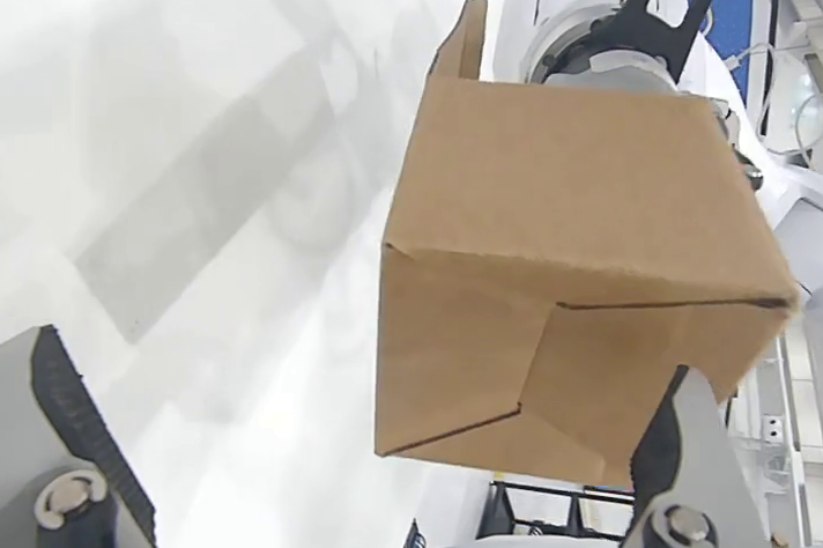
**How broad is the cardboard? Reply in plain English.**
A gripper closing on the cardboard needs an opening of about 7.8 cm.

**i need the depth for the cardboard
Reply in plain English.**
From the viewpoint of this photo, the cardboard is 10.4 cm away.

